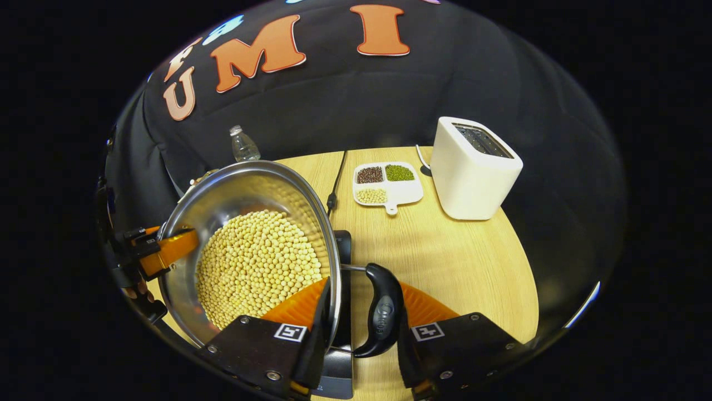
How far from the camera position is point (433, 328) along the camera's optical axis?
0.062 meters

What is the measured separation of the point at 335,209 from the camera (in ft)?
1.208

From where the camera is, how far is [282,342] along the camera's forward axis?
0.178ft

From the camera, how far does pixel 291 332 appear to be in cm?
6.3

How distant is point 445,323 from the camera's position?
0.207 feet

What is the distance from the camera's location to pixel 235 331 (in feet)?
0.178

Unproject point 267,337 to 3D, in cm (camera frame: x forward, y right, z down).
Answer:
(5.6, -3.7, 5.9)

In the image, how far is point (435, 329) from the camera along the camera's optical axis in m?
0.060

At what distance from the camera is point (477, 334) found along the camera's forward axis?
1.93 inches

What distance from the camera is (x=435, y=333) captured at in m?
0.058
